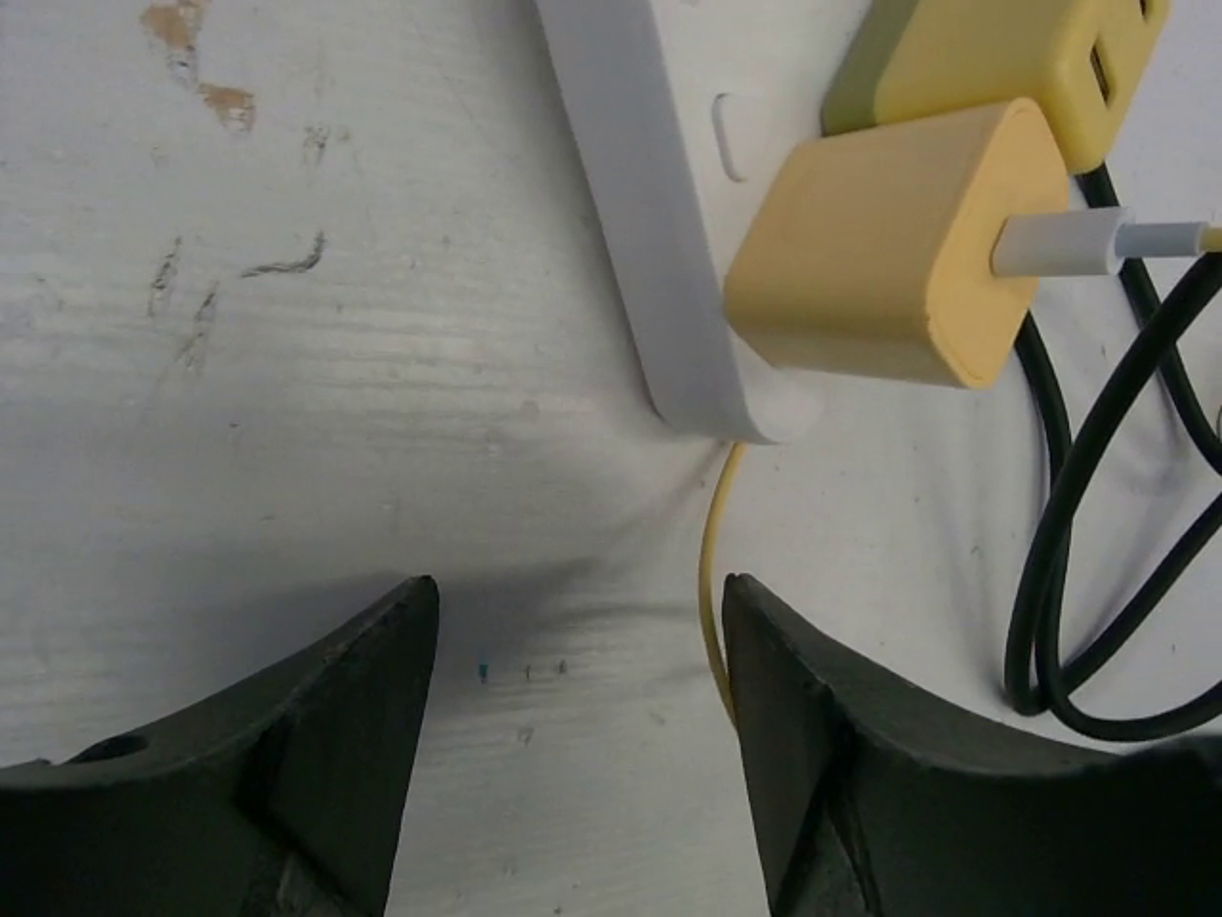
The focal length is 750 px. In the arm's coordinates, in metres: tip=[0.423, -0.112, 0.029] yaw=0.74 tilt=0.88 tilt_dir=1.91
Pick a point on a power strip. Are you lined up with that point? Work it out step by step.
Power strip: pixel (694, 96)
Where the gripper would land if lowered vertically: (549, 570)
Error right in the image: about 0.009 m
Error up in the image: about 0.089 m
Image right, in the arm's axes = (cos(yaw), sin(yaw)) = (cos(0.74), sin(0.74)) = (0.738, 0.674)
Image up, in the arm's axes = (-sin(yaw), cos(yaw)) = (-0.674, 0.738)
Move = error right * image right + error up * image up = 0.009 * (0.738, 0.674) + 0.089 * (-0.674, 0.738) = (-0.053, 0.072) m
New position = tip + move = (0.423, -0.112) + (-0.053, 0.072) = (0.370, -0.040) m
Distance to move = sqrt((-0.053)^2 + 0.072^2) = 0.089 m
Lined up (within 0.02 m)? 0.089 >= 0.02, so no
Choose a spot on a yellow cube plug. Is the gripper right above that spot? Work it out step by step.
Yellow cube plug: pixel (923, 58)
Where the gripper would land if lowered vertically: (549, 570)
Error right in the image: about 0.045 m
Error up in the image: about 0.097 m
Image right, in the arm's axes = (cos(yaw), sin(yaw)) = (cos(0.74), sin(0.74)) = (0.738, 0.674)
Image up, in the arm's axes = (-sin(yaw), cos(yaw)) = (-0.674, 0.738)
Move = error right * image right + error up * image up = 0.045 * (0.738, 0.674) + 0.097 * (-0.674, 0.738) = (-0.032, 0.102) m
New position = tip + move = (0.423, -0.112) + (-0.032, 0.102) = (0.391, -0.010) m
Distance to move = sqrt((-0.032)^2 + 0.102^2) = 0.107 m
Lined up (within 0.02 m)? 0.107 >= 0.02, so no
